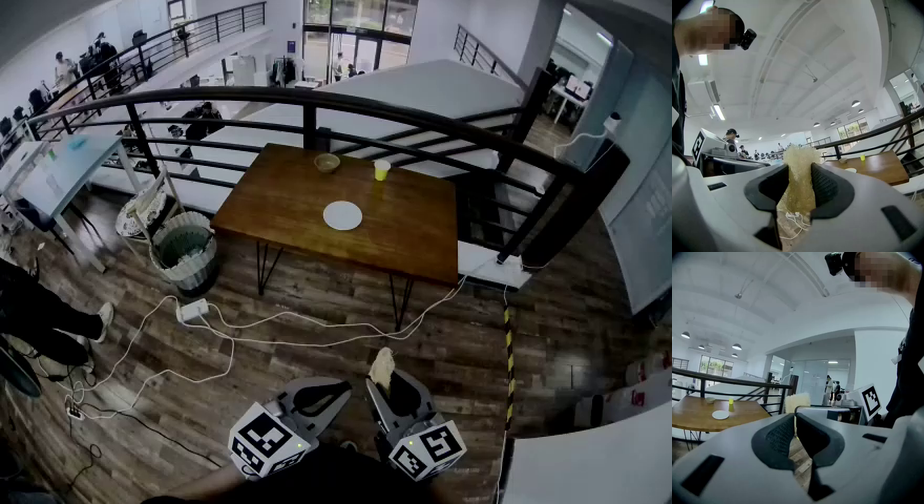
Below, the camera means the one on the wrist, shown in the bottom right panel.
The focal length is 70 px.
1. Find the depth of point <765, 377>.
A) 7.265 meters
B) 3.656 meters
B
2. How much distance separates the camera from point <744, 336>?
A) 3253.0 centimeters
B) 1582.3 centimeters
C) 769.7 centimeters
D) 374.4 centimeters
D
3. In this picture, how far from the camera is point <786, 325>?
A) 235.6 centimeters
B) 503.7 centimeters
A
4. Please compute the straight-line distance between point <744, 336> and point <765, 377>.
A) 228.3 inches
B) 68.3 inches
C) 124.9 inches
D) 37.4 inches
C
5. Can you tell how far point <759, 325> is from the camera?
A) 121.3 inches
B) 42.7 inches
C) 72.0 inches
A
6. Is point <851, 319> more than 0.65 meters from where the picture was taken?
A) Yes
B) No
A
